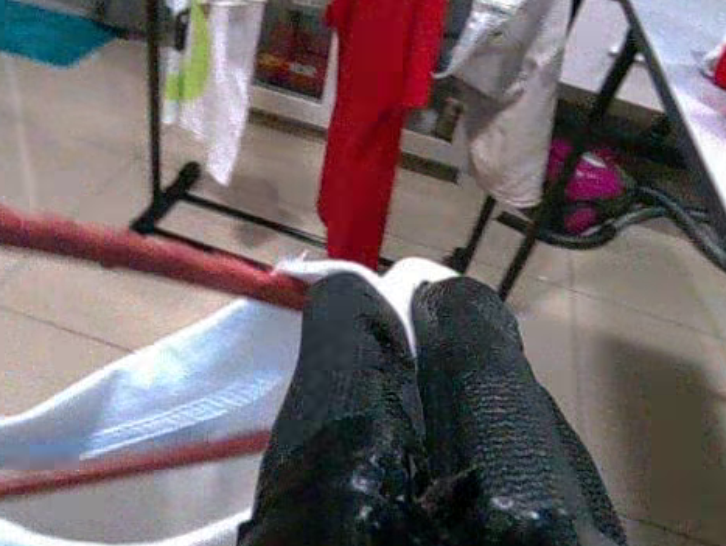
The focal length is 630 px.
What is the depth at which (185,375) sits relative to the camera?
0.142 m

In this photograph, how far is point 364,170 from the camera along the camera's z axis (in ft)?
3.298

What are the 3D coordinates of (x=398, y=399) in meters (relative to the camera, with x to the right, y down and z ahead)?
(0.004, 0.013, 0.066)

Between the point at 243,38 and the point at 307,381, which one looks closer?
the point at 307,381

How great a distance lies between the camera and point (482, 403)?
0.064 metres

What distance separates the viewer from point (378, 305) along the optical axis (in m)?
0.082

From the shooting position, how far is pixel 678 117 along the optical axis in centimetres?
53.2

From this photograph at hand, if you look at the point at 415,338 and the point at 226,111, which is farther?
the point at 226,111

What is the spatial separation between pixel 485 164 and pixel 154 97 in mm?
627

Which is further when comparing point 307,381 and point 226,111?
point 226,111

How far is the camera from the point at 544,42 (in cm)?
83.5

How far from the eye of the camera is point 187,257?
106mm

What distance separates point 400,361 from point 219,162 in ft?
3.430

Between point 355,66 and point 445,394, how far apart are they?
96.6 centimetres

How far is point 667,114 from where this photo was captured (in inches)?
21.84

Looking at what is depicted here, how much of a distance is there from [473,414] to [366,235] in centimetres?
102.8

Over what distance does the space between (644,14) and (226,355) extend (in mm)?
759

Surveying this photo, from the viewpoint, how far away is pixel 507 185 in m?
0.967

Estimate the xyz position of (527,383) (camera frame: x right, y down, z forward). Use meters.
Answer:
(0.018, 0.012, 0.069)

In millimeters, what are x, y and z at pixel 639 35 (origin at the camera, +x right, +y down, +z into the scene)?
(308, -265, 683)
